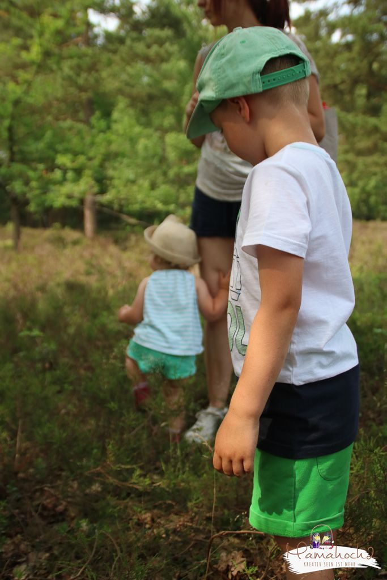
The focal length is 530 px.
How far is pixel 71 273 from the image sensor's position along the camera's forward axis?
8.48m

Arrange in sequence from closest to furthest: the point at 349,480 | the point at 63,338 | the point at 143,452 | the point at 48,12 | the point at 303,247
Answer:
the point at 303,247, the point at 349,480, the point at 143,452, the point at 63,338, the point at 48,12

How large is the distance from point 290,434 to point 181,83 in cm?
1205

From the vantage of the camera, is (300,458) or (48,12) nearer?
(300,458)

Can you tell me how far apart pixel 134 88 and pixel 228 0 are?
1363cm

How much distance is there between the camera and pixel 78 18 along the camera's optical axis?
12.4 metres

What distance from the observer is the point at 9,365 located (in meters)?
3.76

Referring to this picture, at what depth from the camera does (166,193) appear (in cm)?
1202

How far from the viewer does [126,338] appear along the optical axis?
466cm

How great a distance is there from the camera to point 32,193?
12820 millimetres

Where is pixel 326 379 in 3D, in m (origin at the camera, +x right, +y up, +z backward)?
(0.38, -0.25, -1.50)

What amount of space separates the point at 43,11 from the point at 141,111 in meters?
3.62

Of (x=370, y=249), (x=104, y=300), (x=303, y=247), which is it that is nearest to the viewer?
(x=303, y=247)

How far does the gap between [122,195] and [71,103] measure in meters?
3.71

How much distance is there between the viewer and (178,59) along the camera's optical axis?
1337cm

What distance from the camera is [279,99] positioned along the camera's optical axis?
1447 millimetres

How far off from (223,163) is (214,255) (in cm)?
57

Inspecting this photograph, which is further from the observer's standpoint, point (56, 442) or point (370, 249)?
point (370, 249)

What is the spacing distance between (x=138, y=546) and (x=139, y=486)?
18.2 inches

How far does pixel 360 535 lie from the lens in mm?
1863

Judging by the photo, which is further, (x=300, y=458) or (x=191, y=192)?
(x=191, y=192)

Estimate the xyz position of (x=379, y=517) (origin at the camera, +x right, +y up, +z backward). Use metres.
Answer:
(0.68, -0.83, -1.93)

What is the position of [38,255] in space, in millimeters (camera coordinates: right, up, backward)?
(-3330, 750, -11414)
